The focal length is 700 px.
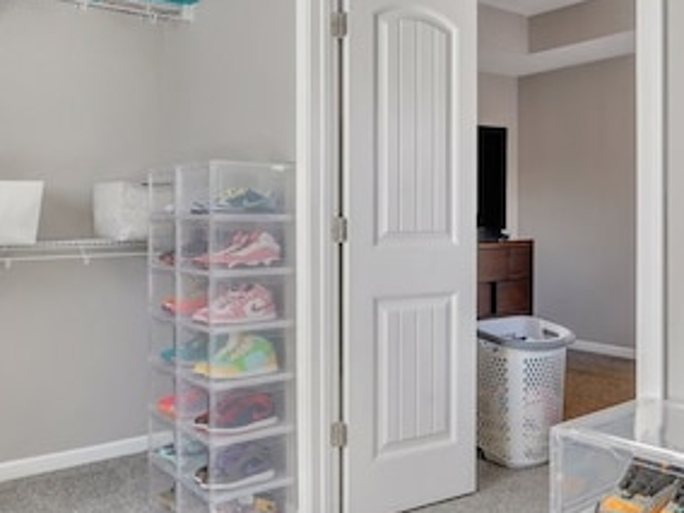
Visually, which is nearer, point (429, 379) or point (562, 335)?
point (429, 379)

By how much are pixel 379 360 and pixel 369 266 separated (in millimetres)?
347

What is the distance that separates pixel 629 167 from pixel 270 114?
11.5 feet

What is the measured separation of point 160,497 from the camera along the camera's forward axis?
2763mm

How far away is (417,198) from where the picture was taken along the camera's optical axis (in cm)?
265

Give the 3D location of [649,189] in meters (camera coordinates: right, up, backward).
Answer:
(0.61, 0.14, -1.36)

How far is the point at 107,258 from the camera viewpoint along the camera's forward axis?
128 inches

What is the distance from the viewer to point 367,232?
2513mm

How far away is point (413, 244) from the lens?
263 cm

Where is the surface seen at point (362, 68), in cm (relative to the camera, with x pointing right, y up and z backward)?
(8, 69, -246)

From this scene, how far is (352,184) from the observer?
8.10 ft

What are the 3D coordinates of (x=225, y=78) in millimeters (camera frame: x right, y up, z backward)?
(-483, 750, -2854)

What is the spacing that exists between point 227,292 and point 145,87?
137cm

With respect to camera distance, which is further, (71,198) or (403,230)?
(71,198)

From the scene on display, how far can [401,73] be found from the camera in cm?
257

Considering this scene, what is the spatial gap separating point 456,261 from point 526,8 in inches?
108

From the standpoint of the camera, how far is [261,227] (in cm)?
252

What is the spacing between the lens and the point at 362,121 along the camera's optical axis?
2.48 metres

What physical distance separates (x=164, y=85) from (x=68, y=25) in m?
0.49

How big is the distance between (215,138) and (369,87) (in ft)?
2.55
